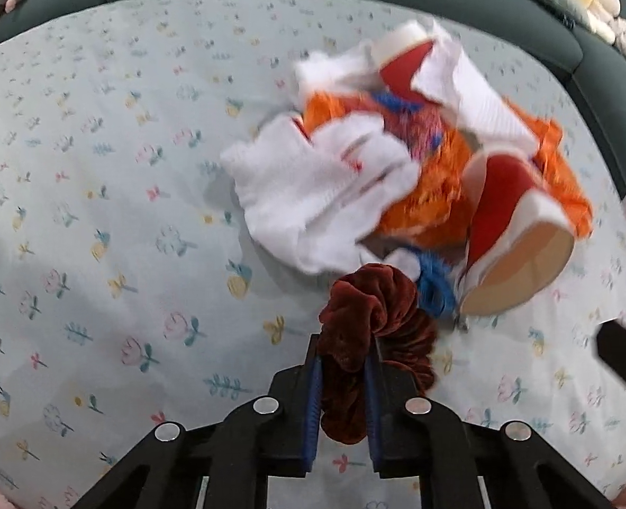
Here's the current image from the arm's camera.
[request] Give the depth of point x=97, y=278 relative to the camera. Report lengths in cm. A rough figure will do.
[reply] 17 cm
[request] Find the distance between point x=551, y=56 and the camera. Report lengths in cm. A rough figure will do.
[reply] 63 cm
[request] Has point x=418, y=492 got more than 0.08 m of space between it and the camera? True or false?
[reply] True
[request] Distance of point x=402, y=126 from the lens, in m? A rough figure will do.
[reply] 0.19 m
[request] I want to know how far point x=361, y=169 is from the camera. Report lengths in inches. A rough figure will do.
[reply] 7 in
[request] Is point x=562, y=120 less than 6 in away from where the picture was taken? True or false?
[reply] False
